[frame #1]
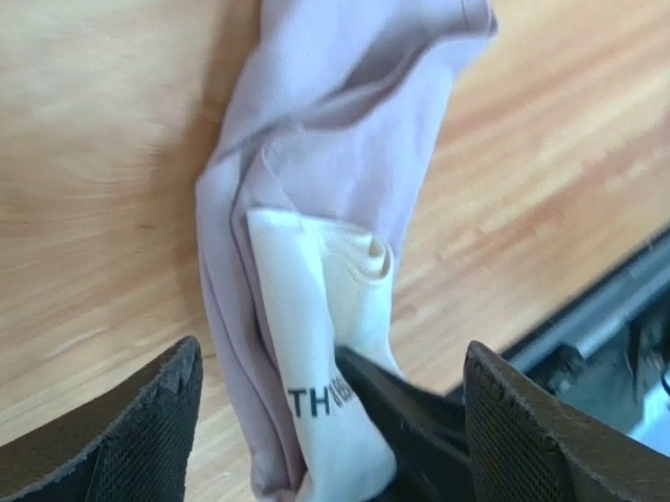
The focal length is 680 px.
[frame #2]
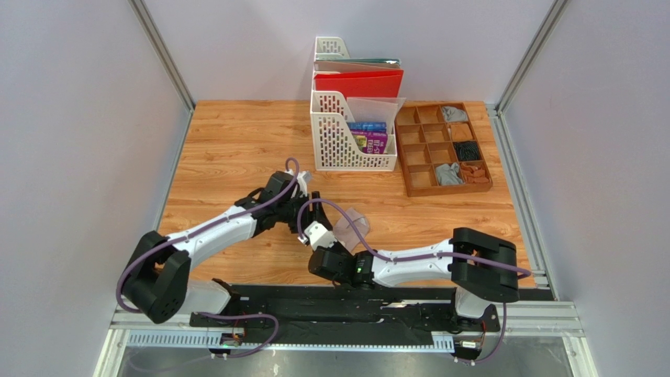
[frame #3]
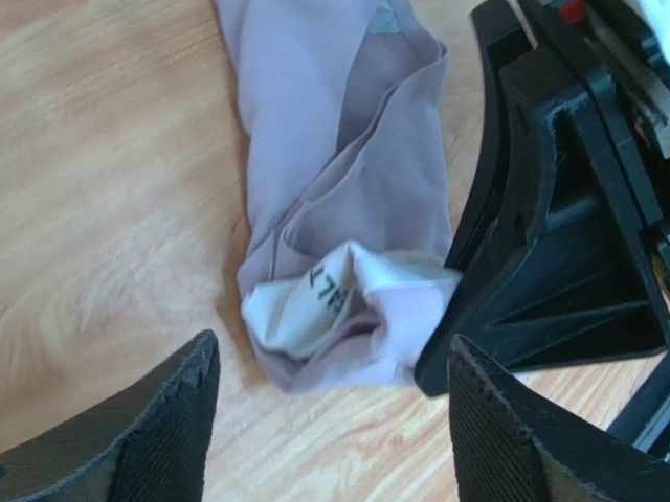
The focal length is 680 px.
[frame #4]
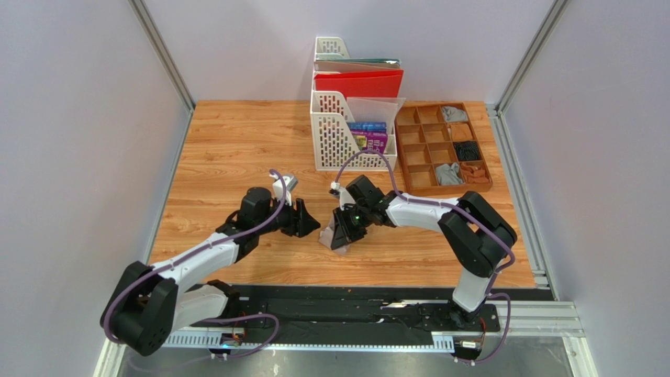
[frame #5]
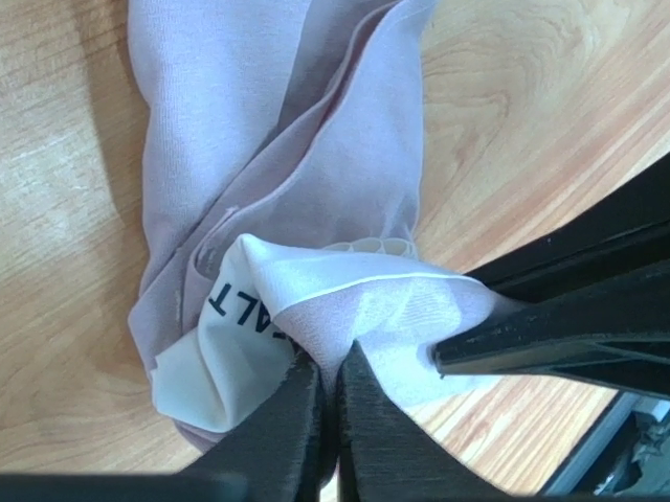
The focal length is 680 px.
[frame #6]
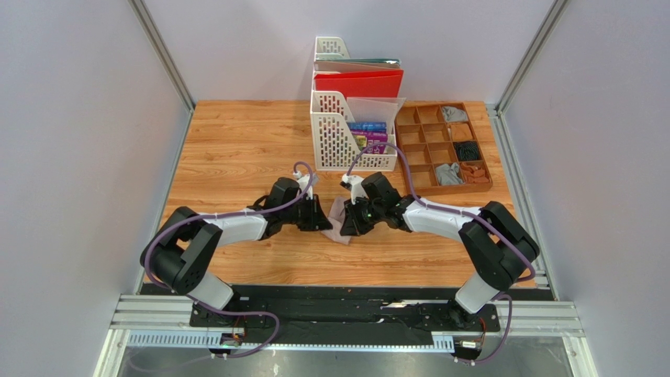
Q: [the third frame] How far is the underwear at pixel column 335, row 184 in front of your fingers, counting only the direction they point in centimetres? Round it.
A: 10 cm
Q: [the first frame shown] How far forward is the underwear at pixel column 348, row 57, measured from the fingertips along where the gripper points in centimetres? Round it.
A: 10 cm
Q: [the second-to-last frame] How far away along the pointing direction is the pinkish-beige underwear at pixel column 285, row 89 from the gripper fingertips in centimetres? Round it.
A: 6 cm
